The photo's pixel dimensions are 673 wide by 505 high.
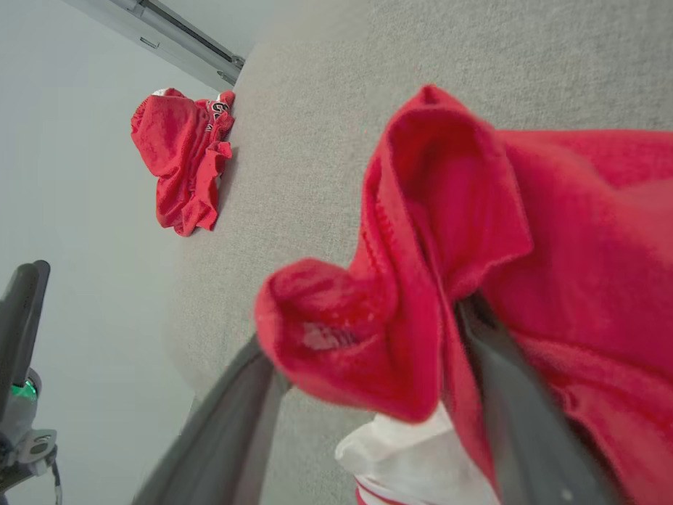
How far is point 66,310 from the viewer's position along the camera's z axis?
778 millimetres

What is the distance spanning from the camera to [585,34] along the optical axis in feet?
0.44

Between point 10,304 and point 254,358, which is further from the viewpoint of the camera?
point 10,304

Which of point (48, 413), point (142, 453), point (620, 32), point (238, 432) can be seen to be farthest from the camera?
point (142, 453)

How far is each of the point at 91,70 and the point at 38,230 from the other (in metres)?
0.34

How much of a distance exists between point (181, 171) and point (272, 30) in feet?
0.74

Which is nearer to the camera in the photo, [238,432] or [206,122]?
[238,432]

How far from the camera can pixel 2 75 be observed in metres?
0.68

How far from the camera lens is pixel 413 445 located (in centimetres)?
11.4

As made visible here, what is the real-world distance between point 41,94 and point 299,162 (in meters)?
0.73

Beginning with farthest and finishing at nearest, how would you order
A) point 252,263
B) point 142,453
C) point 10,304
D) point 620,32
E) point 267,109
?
point 142,453
point 267,109
point 252,263
point 10,304
point 620,32

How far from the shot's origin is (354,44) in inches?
10.83

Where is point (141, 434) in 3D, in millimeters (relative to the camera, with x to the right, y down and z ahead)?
(-473, 443, 894)

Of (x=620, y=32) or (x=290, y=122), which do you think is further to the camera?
(x=290, y=122)

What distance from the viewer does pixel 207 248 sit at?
0.40m

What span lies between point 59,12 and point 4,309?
2.640ft

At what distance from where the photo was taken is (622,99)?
118 mm

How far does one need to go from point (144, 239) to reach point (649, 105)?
3.016 ft

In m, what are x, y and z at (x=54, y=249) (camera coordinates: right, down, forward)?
(-0.571, -0.005, 0.756)

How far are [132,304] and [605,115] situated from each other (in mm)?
937

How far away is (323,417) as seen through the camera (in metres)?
0.20

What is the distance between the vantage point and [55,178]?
2.437 feet

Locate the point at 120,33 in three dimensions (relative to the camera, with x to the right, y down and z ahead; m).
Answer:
(-0.457, -0.464, 0.775)
